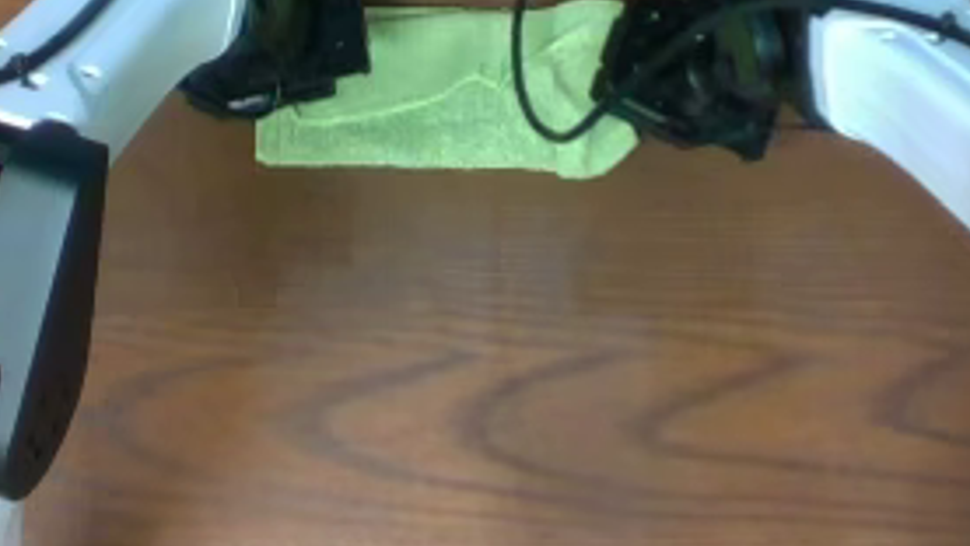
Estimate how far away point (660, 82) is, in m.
0.837
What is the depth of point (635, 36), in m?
0.835
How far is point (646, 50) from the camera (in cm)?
83.6
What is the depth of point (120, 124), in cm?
58.9
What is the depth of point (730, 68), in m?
0.778
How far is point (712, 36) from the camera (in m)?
0.792
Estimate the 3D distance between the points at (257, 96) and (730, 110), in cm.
25.0
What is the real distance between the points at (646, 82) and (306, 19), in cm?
17.9
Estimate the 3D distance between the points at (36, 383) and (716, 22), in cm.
41.1
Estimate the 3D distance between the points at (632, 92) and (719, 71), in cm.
5.7
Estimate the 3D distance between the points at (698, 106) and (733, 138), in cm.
4.1
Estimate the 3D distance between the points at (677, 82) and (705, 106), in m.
0.020
